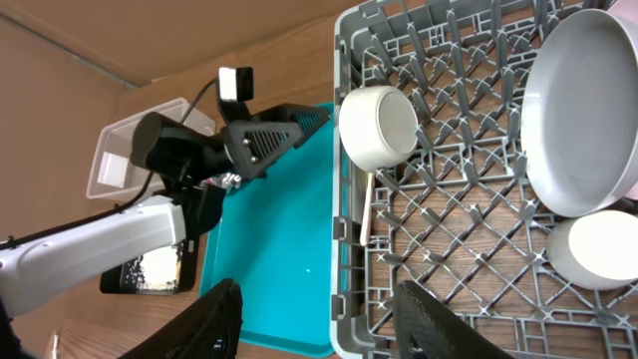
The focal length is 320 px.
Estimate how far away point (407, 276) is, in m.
0.44
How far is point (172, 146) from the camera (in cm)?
39.0
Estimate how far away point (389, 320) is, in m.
0.44
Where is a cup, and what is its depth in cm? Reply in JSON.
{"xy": [377, 115], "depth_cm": 39.2}
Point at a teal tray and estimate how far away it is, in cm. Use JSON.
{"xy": [269, 244], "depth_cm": 57.6}
